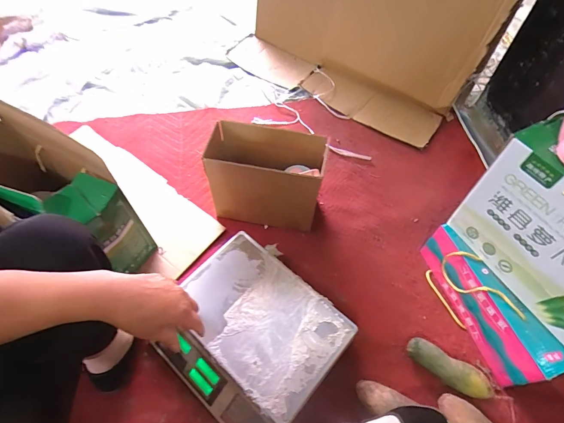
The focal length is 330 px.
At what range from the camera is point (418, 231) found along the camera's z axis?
0.910m

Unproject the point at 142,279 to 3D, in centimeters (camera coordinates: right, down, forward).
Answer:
(-15.9, 7.8, 38.0)

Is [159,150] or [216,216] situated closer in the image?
[216,216]

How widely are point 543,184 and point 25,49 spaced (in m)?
1.888

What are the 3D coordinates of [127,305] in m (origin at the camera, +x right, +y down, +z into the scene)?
(-0.164, 0.099, 0.353)

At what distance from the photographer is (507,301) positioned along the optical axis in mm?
660

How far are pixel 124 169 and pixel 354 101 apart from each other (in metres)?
0.808

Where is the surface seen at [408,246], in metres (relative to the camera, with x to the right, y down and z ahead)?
(0.336, 0.093, 0.884)

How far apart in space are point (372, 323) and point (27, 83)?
5.101 feet

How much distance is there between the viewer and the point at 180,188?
98.8cm

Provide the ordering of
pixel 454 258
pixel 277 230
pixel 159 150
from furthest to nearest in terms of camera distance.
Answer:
pixel 159 150
pixel 277 230
pixel 454 258

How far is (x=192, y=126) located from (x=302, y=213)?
21.47 inches

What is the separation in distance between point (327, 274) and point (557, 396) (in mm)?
508

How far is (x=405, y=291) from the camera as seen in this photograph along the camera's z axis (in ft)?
2.671

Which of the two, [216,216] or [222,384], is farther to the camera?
[216,216]

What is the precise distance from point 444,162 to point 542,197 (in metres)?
0.526

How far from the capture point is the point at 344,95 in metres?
1.208

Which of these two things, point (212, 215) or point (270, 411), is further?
point (212, 215)

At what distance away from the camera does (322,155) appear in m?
0.818

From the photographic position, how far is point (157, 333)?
385 millimetres

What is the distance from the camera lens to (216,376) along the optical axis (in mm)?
649

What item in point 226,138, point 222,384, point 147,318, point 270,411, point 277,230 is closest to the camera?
point 147,318

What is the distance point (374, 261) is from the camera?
85.1cm
